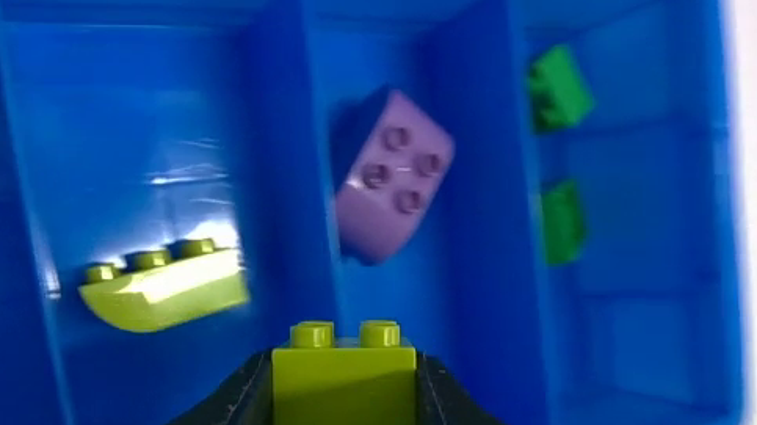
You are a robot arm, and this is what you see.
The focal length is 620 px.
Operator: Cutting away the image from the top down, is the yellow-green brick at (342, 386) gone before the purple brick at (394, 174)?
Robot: No
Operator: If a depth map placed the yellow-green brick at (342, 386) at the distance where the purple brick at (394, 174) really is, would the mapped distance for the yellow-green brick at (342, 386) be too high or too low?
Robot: Too high
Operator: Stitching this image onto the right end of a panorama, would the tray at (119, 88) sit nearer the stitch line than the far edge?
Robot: Yes
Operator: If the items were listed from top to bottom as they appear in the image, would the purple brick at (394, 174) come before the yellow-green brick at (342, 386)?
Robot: Yes
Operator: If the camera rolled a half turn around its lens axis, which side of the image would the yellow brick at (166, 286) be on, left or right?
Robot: Right
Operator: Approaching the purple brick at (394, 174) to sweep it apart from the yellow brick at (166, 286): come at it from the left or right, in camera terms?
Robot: Left
